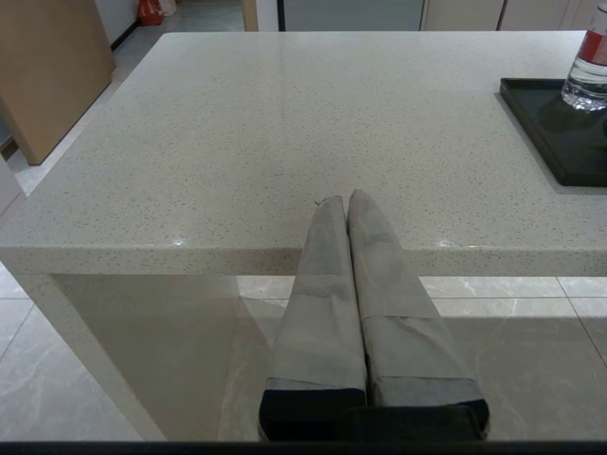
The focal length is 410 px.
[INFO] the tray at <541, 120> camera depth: 0.537 m
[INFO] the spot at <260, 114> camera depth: 0.571 m
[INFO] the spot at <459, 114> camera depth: 0.560 m
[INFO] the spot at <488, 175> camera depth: 0.456 m
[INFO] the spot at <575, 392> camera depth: 1.140 m
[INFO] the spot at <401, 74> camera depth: 0.666 m
